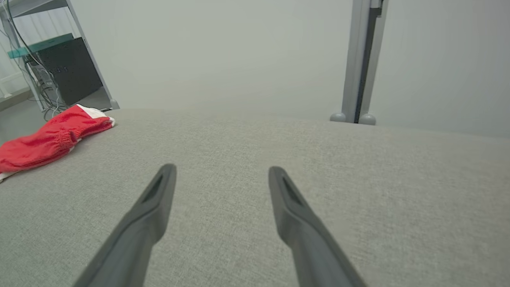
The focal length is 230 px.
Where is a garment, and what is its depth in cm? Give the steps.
Location: (48, 141)
Edge pixels: (40, 128), (57, 159)
Size in the image = sqrt((57 - 40)^2 + (159 - 128)^2) = 35 px
Real size: about 6.2 cm
Distance from the camera = focal length * real size / size in the image = 230 * 6.2 / 35 = 40.7 cm
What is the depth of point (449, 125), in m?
0.51
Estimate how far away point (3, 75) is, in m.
2.44
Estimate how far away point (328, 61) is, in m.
0.56
